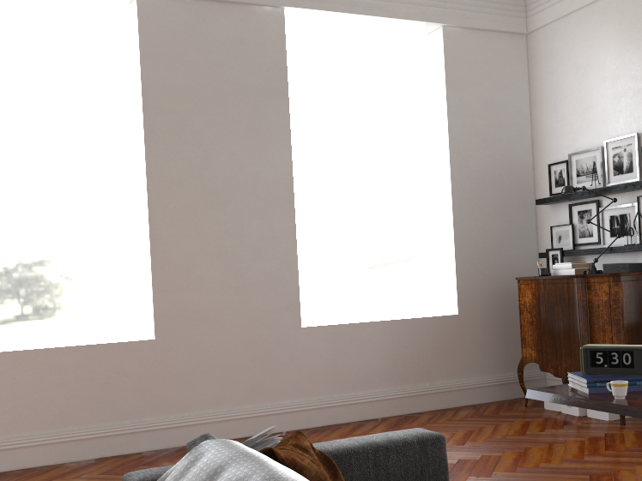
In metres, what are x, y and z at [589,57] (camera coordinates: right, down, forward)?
(2.45, -1.68, 7.06)

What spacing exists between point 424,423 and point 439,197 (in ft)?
7.46

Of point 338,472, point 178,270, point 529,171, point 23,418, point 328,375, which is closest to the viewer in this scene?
point 338,472

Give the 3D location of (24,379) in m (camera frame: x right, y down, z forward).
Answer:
(-2.21, 1.03, 5.61)

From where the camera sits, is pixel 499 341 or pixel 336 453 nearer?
pixel 336 453

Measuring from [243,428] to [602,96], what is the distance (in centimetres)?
433

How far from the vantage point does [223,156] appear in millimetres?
6388

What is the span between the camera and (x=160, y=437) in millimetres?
5978

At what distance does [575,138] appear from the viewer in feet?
23.7

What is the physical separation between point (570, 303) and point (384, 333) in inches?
64.4

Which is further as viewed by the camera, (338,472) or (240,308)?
(240,308)

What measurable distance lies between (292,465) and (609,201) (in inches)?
211

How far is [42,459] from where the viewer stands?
560 cm

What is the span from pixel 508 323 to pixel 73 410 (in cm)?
417

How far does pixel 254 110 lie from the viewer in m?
6.54

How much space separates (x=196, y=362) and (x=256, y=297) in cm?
73

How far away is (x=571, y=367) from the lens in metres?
6.35

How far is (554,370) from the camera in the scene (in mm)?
6534

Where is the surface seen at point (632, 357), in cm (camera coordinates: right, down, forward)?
(128, 48, 311)

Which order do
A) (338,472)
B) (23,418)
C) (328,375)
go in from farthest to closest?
(328,375)
(23,418)
(338,472)

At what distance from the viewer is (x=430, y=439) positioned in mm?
2933

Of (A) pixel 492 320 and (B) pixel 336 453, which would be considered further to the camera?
(A) pixel 492 320

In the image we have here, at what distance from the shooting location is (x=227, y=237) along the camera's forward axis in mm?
6355
